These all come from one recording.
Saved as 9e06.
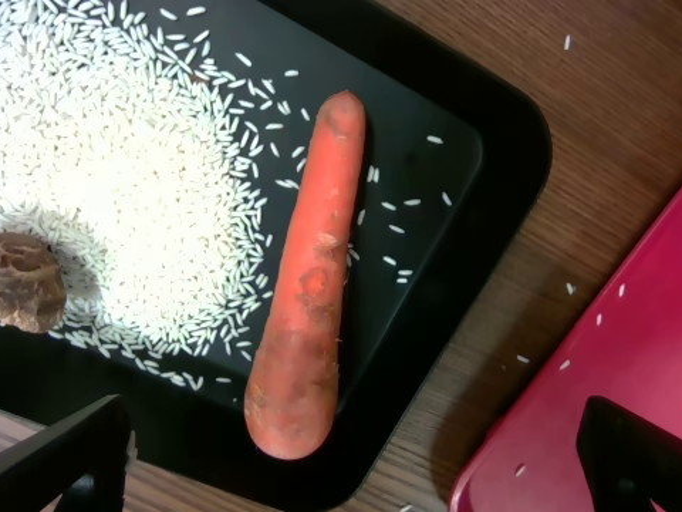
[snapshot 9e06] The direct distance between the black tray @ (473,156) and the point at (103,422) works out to 16.5cm.
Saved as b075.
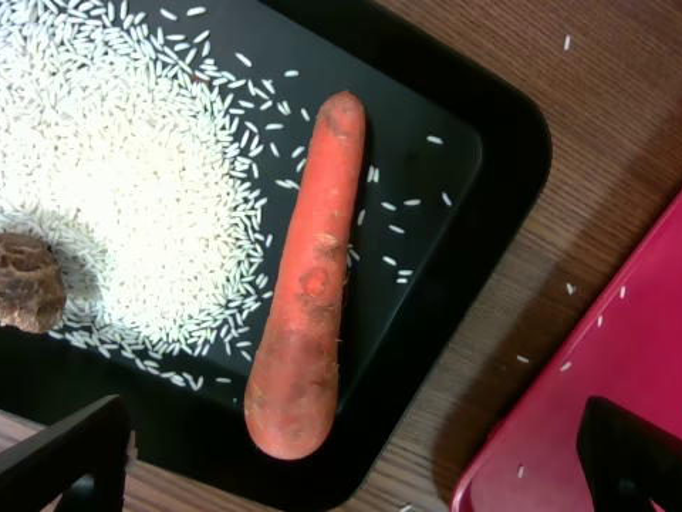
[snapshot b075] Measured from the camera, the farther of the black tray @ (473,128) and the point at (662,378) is the point at (662,378).
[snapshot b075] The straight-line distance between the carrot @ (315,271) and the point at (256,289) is 3.8cm.
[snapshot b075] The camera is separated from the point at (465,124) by 19.0cm.
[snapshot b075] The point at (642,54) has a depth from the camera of 18.9cm.
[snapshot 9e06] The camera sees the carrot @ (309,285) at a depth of 18.3cm.
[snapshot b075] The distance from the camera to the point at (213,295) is 20.7cm.
